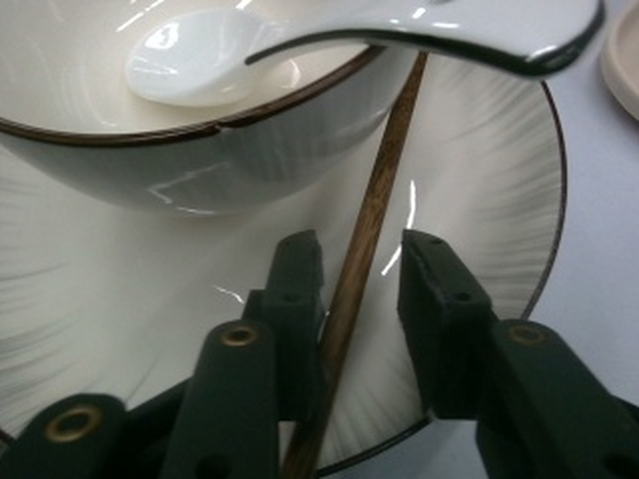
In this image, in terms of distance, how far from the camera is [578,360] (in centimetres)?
6.2

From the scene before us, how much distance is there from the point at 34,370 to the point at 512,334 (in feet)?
0.384

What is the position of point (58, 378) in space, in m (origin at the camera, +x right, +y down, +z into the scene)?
(-0.070, 0.037, 0.116)

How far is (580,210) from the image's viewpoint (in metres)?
0.142

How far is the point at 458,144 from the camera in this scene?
14.1 cm

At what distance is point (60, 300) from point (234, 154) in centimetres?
8.6

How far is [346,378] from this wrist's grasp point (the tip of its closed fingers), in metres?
0.029

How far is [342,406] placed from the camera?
3.87 inches

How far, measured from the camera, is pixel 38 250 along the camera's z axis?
132 millimetres

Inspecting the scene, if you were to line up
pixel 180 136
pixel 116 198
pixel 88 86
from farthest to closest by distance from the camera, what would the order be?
pixel 88 86
pixel 116 198
pixel 180 136

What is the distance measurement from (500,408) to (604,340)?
0.083 meters

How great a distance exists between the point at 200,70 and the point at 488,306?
0.107 metres

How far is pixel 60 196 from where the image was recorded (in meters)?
0.140

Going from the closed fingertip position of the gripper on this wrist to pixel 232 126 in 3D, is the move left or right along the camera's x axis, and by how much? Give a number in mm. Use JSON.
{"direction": "left", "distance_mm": 23}

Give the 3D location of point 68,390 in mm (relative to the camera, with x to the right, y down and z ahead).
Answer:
(-66, 40, 114)

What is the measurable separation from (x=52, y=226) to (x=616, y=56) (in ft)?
0.653

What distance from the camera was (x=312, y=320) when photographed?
75 mm

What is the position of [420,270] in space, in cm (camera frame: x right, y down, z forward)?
(2.0, 0.6, 8.4)

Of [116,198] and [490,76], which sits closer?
[116,198]

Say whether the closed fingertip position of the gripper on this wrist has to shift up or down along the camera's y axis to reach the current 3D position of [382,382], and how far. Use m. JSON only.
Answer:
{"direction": "down", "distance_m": 0.025}

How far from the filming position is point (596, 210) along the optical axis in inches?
5.60

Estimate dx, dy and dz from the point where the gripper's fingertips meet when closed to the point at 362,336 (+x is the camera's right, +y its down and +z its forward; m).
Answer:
(0.003, 0.019, 0.008)

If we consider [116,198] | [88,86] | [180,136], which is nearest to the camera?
[180,136]

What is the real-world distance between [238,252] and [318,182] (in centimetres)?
3.4

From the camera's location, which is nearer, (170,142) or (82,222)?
(170,142)

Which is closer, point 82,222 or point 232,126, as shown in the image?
point 232,126

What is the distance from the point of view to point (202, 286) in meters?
0.129
